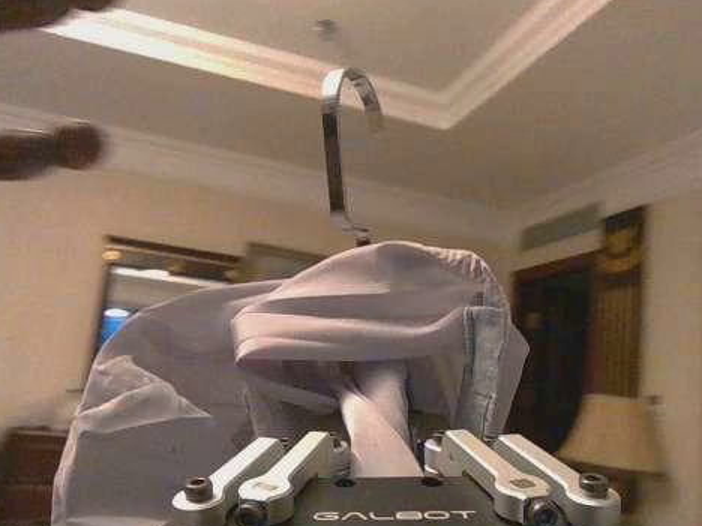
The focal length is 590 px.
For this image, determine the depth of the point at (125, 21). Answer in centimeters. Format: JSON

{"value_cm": 243.9}

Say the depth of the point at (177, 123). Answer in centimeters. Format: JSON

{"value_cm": 317.7}

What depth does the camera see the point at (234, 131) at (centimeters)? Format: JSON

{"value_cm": 318.7}

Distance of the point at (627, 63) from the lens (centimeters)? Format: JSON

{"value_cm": 221.7}

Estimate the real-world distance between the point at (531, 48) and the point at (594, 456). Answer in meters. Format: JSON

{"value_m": 1.648}

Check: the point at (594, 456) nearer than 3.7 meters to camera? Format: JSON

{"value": true}

